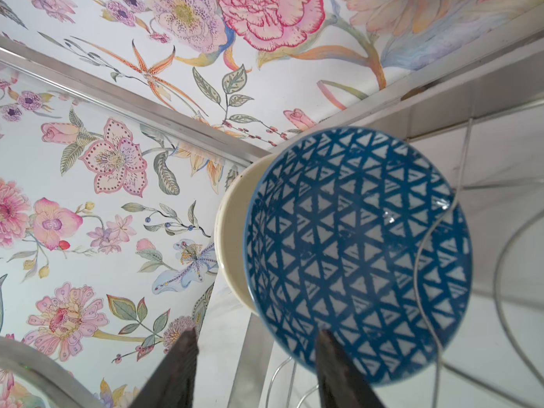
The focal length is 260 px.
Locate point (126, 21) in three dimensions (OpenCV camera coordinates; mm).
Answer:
(-206, -242, 345)

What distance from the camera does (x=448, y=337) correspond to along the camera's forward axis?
0.434ft

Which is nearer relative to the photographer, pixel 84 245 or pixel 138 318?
pixel 84 245

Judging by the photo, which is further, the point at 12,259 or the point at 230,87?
the point at 12,259

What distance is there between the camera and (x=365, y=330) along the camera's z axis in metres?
0.149

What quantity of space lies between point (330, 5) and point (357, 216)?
19.8 cm

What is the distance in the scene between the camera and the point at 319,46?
11.72 inches

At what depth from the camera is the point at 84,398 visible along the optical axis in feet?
0.632

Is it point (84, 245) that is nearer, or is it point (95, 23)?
point (95, 23)

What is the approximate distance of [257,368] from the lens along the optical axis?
24.2 cm

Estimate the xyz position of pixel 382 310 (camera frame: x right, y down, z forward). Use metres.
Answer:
(0.063, 0.057, 0.157)

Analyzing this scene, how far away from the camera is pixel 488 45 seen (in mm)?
222

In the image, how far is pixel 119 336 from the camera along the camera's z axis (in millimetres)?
592

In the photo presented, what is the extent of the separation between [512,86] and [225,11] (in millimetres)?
278

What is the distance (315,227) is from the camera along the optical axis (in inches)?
6.93

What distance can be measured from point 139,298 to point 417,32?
2.248ft

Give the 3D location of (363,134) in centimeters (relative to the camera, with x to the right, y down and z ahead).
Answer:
(4.8, -3.5, 14.2)

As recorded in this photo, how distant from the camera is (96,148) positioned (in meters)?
0.573

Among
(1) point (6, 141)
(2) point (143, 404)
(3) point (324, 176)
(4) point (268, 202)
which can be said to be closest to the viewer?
(2) point (143, 404)

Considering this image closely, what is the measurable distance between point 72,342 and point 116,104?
584mm

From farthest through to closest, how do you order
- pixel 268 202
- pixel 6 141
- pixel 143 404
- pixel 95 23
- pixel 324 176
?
1. pixel 6 141
2. pixel 95 23
3. pixel 324 176
4. pixel 268 202
5. pixel 143 404

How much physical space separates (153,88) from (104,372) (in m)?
0.601

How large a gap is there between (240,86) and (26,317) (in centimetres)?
62.5
